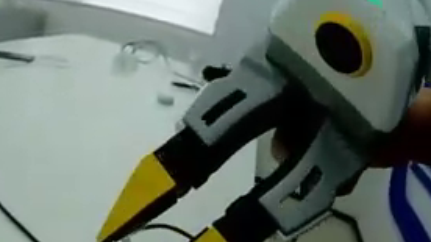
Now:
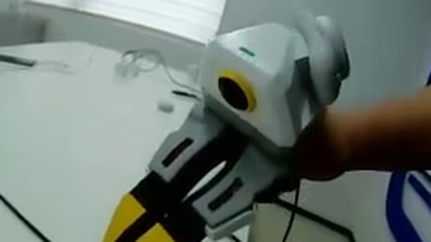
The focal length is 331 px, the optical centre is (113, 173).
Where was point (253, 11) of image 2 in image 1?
[253, 0]
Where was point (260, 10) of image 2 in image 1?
out of view
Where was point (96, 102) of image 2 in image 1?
[95, 98]
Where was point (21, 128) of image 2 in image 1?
[19, 129]
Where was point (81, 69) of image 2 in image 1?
[80, 63]
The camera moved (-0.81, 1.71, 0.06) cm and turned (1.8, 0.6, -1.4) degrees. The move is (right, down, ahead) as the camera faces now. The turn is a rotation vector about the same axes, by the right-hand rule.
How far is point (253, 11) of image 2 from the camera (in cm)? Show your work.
Match in image 1: (253, 0)
Lens distortion: too large to triangulate
Depth by eye: about 189.3 cm
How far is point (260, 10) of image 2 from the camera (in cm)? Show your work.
Match in image 1: out of view, so can't triangulate
Depth by eye: about 186.5 cm
